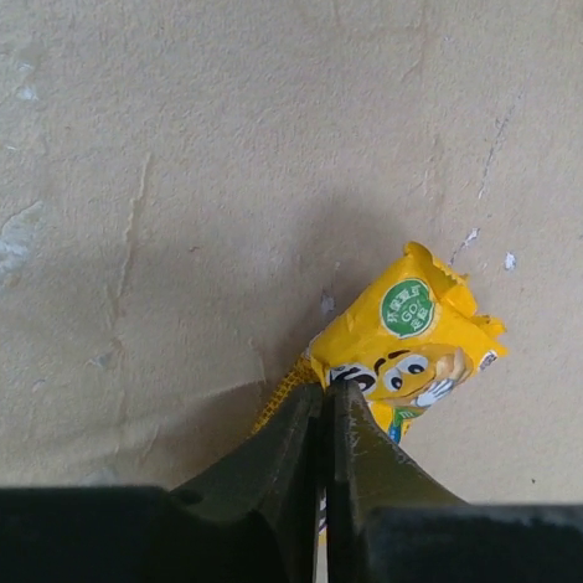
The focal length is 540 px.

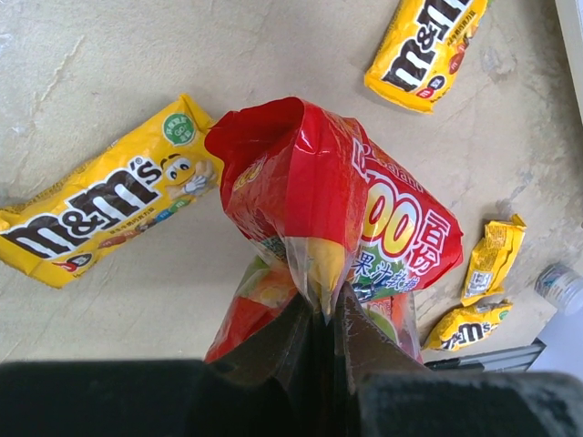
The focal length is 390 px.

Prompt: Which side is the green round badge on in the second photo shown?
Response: Left

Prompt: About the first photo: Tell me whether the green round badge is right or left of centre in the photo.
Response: Right

